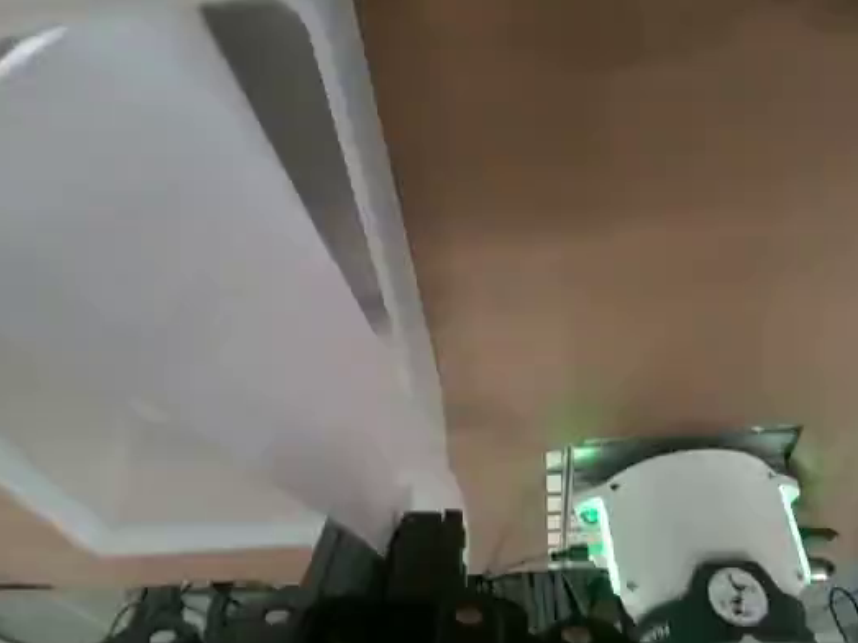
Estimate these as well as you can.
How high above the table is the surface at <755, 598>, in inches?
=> 4.8
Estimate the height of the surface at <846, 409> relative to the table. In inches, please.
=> 0.0
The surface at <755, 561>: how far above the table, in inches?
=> 3.8
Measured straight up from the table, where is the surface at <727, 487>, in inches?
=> 1.7
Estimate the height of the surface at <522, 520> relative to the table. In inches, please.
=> 0.0
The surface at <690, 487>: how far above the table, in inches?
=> 1.6
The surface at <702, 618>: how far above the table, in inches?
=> 5.2
